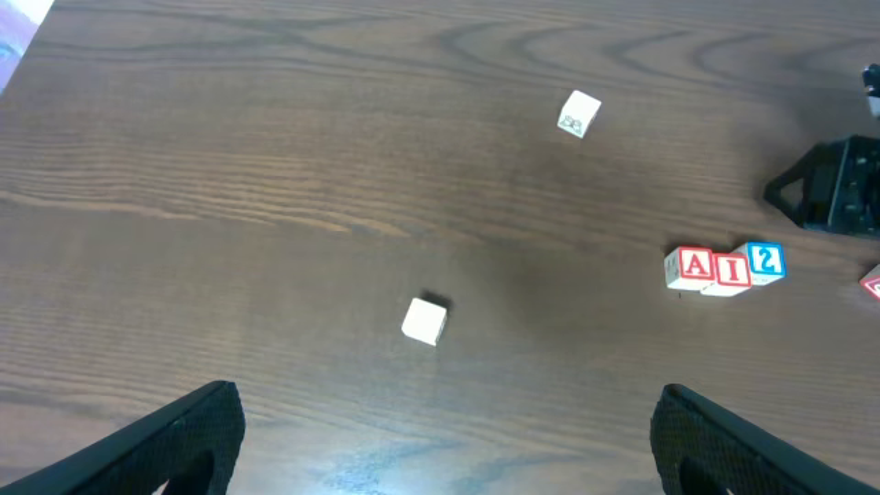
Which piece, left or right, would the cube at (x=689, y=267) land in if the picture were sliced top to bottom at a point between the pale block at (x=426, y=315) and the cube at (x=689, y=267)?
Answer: Right
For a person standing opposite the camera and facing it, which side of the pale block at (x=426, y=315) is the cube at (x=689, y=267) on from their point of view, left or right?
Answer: Left
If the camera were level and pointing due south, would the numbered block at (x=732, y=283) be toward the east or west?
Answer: West
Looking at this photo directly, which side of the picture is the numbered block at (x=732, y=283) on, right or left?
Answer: Right
